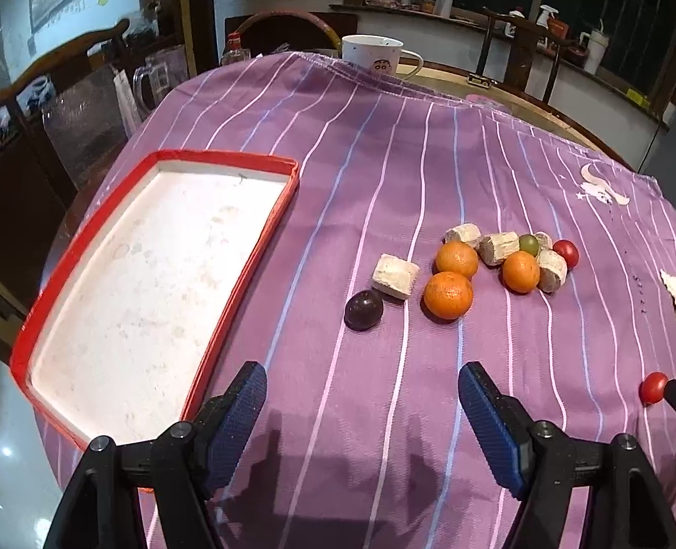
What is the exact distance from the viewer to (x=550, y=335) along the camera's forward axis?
0.210 m

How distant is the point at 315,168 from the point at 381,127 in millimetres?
138

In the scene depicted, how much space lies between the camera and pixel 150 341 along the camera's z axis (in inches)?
7.97

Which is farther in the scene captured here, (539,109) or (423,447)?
(539,109)

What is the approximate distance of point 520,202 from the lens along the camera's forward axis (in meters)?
0.307

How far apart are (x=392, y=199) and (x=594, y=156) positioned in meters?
0.500

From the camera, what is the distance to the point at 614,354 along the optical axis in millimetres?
195

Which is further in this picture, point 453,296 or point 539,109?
point 539,109

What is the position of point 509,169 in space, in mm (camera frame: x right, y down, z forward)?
(220, -139, 342)

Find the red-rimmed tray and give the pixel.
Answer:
[283, 180]

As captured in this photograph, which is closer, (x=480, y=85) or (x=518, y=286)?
(x=518, y=286)

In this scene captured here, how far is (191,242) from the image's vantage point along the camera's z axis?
0.853 feet

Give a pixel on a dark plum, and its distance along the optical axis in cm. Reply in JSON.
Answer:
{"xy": [363, 310], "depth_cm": 20.6}

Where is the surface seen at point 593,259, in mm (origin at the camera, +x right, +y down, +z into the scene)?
(289, -20, 264)

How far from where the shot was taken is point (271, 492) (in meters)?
0.149

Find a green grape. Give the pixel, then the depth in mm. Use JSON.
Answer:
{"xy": [528, 244], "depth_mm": 244}

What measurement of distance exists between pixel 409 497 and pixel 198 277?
0.223 m

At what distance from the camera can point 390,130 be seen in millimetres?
386

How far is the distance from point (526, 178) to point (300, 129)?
0.983 ft

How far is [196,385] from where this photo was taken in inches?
6.36
